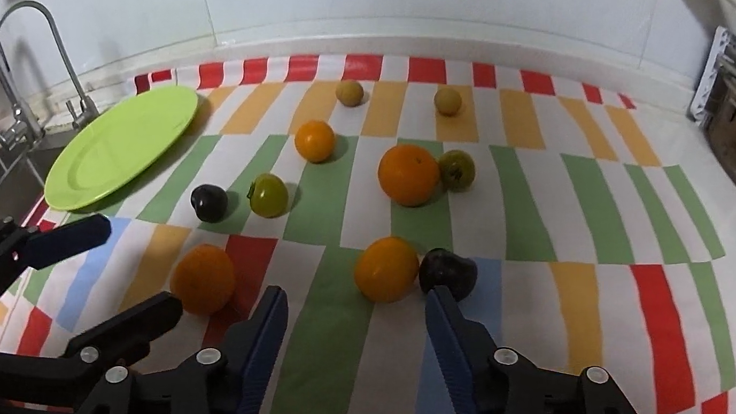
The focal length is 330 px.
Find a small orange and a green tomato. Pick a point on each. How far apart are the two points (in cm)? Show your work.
Small orange: at (315, 139), depth ≈ 24.1 cm
Green tomato: at (269, 194), depth ≈ 20.8 cm
Gap across the image ≈ 4.9 cm
Depth gap = 24.1 - 20.8 = 3.3 cm
Distance = √(gap across the image² + depth gap²) = √(4.9² + 3.3²) = 5.9 cm
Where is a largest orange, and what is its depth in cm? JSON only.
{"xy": [408, 174], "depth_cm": 20.0}
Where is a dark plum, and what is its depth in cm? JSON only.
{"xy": [447, 273], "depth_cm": 15.7}
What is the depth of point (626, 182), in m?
0.22
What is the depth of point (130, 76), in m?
0.41
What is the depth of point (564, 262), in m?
0.18
